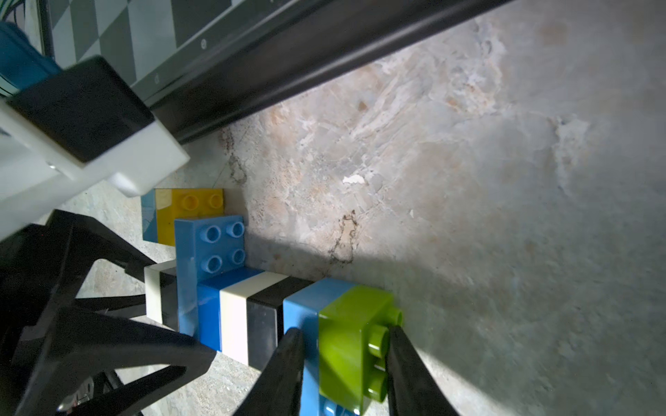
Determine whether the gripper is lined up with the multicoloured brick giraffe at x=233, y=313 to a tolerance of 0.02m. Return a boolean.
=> false
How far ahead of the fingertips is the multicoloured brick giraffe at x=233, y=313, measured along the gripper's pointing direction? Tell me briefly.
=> Something like 0.014m.
